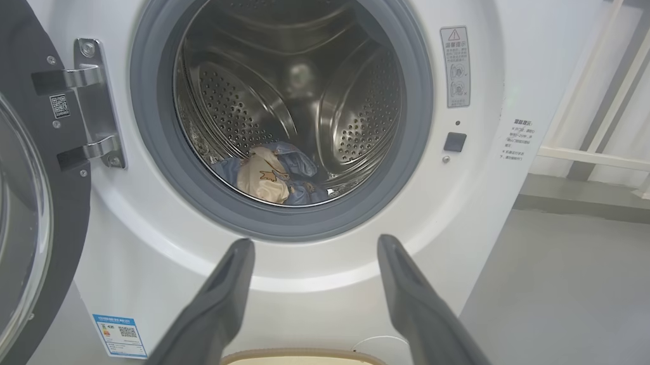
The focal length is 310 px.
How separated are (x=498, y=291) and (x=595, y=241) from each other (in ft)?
1.774

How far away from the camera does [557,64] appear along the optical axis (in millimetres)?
291

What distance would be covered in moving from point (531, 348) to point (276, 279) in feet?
1.875

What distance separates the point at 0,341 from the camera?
17.0 centimetres

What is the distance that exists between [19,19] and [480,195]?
1.457 ft

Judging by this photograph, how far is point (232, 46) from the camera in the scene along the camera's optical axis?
56.3 cm

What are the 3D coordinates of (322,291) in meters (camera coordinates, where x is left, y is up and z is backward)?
(0.003, -0.154, -0.431)

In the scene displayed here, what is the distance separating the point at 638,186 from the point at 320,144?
148.4 centimetres

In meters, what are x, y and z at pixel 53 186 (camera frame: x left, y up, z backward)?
(0.237, -0.004, -0.263)

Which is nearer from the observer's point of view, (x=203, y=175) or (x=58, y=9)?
(x=58, y=9)

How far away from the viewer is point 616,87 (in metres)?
1.125

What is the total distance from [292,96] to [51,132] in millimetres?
435

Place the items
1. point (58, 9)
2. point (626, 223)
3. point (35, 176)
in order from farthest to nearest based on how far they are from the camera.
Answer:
point (626, 223)
point (58, 9)
point (35, 176)

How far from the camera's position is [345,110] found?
63.8 centimetres

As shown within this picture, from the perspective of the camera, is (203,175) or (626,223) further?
(626,223)

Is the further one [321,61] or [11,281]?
[321,61]

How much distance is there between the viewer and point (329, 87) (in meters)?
0.621

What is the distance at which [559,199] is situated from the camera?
1.205m

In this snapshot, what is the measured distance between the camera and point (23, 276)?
0.672 feet

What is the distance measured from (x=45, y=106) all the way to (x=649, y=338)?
3.752 ft

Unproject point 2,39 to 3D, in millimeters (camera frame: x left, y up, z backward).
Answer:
(222, 99, -202)

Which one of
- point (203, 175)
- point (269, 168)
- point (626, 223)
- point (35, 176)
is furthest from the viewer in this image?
point (626, 223)

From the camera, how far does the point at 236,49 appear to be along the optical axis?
570 mm
